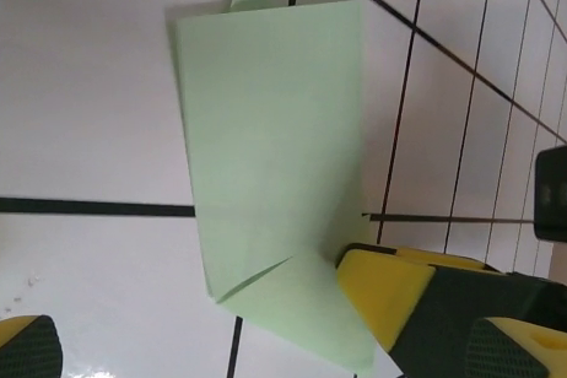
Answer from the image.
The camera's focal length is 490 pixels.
With 20 centimetres more along my pointing direction, would I still be short of the thin pale mint-green paper sheet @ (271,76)?
Options: Yes | No

No

How far apart sideways are the gripper tips and the thin pale mint-green paper sheet, and in what direction, in cm?

Right: 0.3 centimetres.

